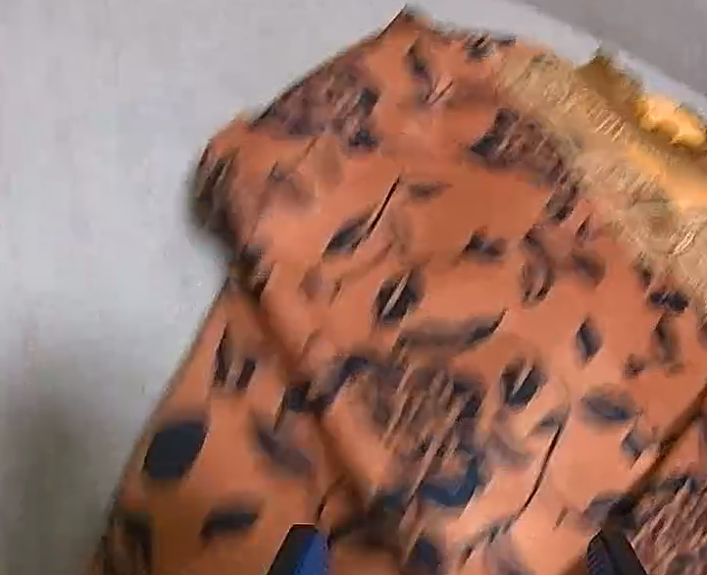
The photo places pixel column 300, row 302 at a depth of nine inches.
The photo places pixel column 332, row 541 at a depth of seven inches.
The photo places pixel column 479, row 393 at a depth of nine inches.
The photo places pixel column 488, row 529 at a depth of eight inches.
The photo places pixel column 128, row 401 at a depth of eight inches.
